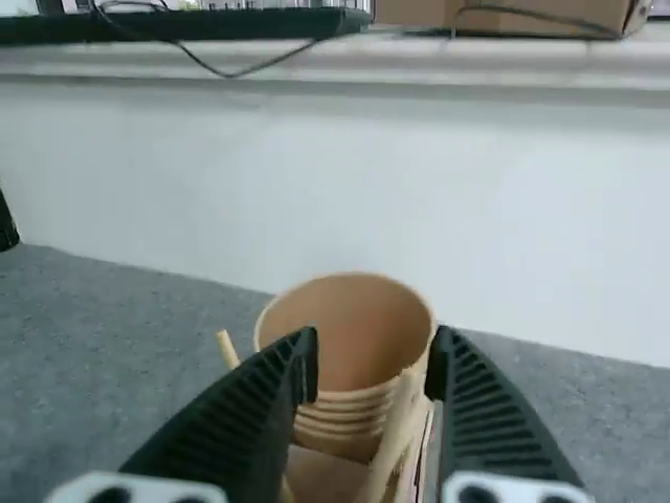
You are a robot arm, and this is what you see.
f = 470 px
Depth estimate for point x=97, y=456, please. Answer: Approx. 35 cm
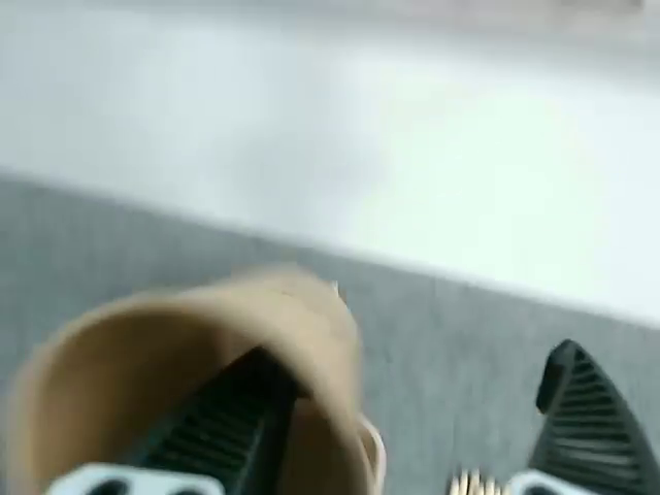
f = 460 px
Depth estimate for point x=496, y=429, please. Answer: Approx. 35 cm
